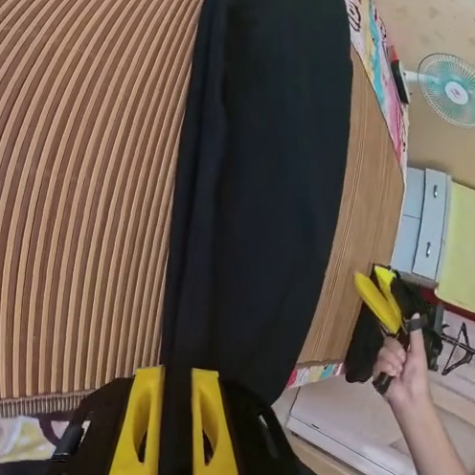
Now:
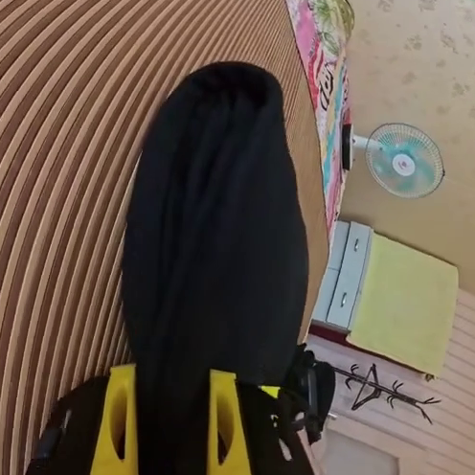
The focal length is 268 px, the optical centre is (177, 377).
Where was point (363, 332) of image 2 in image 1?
[451, 287]
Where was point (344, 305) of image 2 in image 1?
[429, 256]
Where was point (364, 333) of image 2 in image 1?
[452, 288]
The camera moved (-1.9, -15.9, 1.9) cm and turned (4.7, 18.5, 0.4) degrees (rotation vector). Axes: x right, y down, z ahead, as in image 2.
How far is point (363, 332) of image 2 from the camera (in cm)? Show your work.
Same point in image 1: (451, 287)
Lens distortion: too large to triangulate
Estimated depth: about 167.6 cm
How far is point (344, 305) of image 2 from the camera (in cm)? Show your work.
Same point in image 1: (429, 256)
Lens distortion: too large to triangulate
Estimated depth: about 165.9 cm
